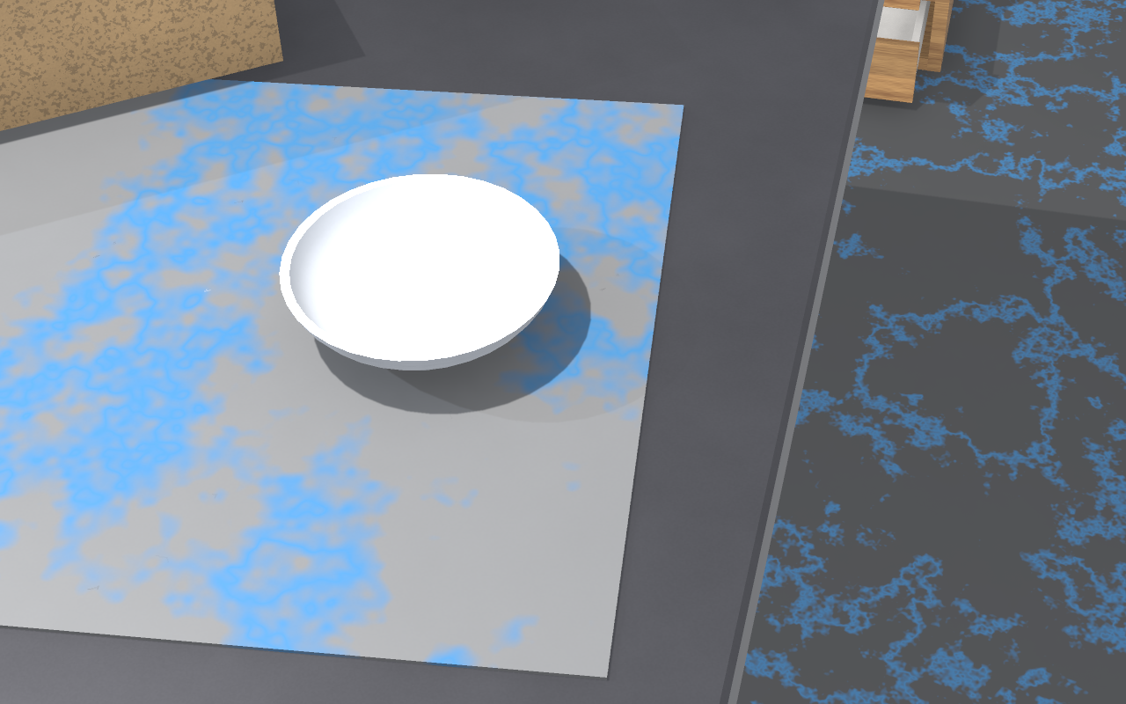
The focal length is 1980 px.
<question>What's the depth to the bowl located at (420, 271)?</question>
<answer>The depth is 25in.</answer>
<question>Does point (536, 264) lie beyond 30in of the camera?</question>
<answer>no</answer>
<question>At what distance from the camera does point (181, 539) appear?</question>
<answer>22in from the camera.</answer>
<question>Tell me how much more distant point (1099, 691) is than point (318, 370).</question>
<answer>40in, approximately.</answer>
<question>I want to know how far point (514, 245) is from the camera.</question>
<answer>25in, roughly.</answer>
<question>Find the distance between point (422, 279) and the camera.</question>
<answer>Approximately 25in.</answer>
